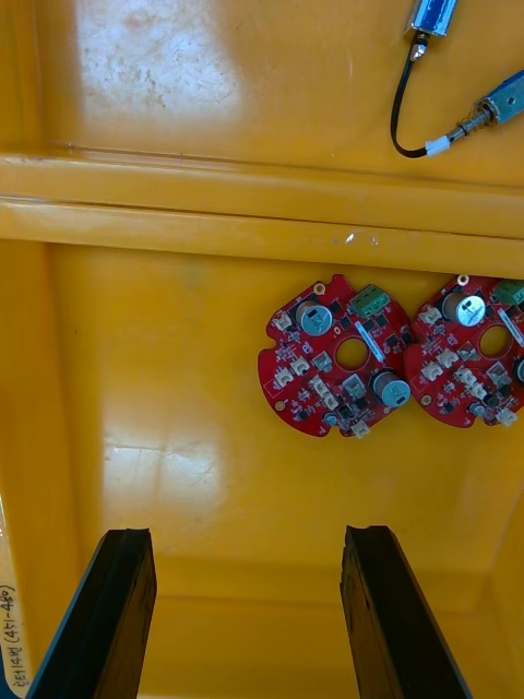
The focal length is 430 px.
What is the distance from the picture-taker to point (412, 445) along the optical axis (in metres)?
0.271

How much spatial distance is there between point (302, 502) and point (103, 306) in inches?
7.12

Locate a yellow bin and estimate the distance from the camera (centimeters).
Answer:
[164,426], 26.8 centimeters

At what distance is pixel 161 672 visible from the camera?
27.8 cm

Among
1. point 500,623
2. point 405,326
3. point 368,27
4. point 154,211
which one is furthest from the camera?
point 500,623

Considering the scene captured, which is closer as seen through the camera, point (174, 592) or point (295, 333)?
point (295, 333)

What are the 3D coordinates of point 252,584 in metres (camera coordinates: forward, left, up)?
(0.315, -0.001, -0.182)

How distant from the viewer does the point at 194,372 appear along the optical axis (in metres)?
0.255

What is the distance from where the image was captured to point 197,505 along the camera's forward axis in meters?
0.290

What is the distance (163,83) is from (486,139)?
0.160 meters

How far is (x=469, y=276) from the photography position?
0.746 feet

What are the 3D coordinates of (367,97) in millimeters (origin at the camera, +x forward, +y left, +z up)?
(204, -56, 116)

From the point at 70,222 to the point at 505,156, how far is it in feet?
0.680

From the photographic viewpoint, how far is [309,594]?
31.8 centimetres

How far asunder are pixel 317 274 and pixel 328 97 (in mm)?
86

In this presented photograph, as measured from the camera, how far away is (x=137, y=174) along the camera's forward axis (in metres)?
0.156

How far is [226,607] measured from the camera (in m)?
0.316

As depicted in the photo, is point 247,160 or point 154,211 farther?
point 247,160
